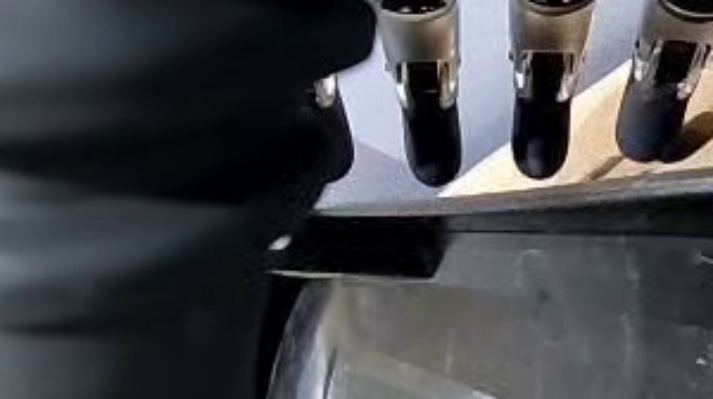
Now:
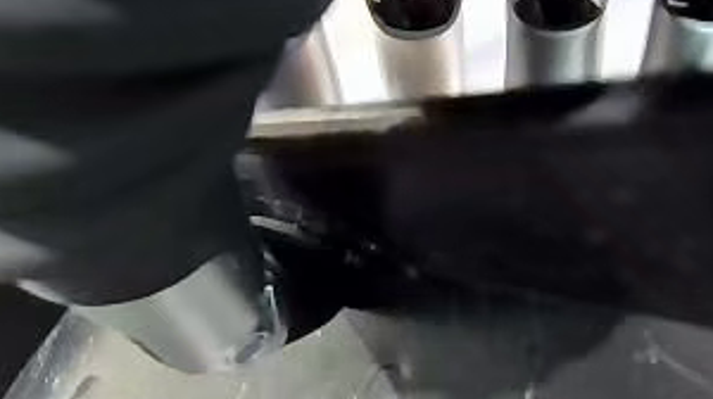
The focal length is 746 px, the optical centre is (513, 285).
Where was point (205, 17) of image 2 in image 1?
on the gripper
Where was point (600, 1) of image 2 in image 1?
on the gripper
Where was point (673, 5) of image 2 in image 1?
on the gripper
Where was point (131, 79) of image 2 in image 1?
on the gripper
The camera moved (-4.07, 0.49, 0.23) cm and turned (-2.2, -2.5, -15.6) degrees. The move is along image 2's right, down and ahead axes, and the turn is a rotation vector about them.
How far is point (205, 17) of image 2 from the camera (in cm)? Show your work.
Match in image 1: it moves with the camera, so can't triangulate
Depth by eye ≈ 5.9 cm
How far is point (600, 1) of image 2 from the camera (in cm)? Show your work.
Match in image 1: it moves with the camera, so can't triangulate
Depth by eye ≈ 12.0 cm
